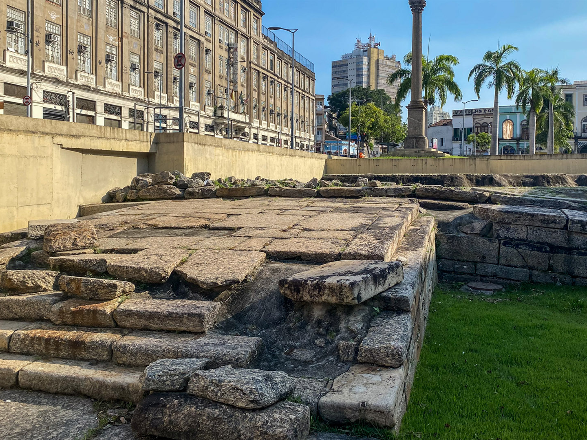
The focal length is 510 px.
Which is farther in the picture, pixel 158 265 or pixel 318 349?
pixel 158 265

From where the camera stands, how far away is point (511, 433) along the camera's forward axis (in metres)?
2.76

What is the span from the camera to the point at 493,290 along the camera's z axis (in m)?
6.21

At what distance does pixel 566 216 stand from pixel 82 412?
5.98 m

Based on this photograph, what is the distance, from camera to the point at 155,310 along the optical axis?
144 inches

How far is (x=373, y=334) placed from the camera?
3326mm

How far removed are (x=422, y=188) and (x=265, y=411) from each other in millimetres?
7692

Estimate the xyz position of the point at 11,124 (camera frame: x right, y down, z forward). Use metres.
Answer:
(-4.72, -1.59, 8.69)

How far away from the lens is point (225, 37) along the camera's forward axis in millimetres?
41239

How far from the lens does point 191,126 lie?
3583 centimetres

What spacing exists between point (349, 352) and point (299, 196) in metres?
7.18

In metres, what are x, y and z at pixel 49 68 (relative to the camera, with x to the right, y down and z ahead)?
(-11.91, -7.42, 25.34)

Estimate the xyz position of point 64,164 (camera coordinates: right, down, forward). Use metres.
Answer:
(-4.31, -1.04, 9.75)

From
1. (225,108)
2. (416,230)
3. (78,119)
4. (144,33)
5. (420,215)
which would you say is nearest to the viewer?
(416,230)

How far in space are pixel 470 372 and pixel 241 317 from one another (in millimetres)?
1744

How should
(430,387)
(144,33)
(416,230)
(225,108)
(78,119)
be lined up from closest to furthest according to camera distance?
1. (430,387)
2. (416,230)
3. (78,119)
4. (144,33)
5. (225,108)

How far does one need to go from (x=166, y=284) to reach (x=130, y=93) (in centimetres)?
2887

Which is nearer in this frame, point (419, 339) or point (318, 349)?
point (318, 349)

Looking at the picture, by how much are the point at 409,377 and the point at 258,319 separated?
1196mm

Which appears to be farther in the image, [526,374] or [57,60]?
[57,60]

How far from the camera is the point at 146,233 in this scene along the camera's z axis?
251 inches

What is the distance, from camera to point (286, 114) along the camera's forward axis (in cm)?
5430

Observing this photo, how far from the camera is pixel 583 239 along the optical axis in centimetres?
627
